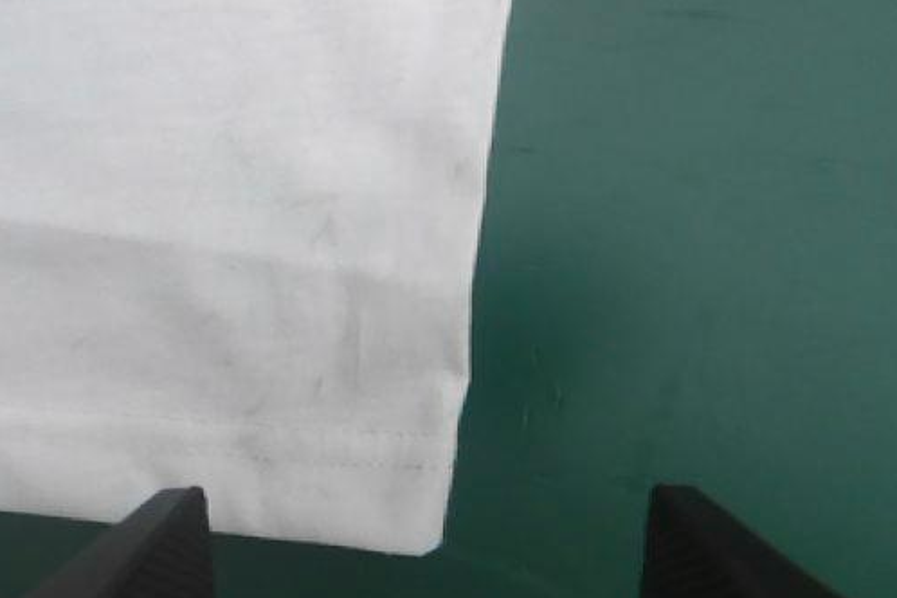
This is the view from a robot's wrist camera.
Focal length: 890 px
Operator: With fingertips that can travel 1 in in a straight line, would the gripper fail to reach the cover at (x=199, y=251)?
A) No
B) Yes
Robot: B) Yes
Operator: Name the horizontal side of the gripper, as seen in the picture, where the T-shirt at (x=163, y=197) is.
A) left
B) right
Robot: A) left
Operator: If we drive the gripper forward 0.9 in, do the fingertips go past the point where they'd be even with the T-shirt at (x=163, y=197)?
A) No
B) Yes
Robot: A) No
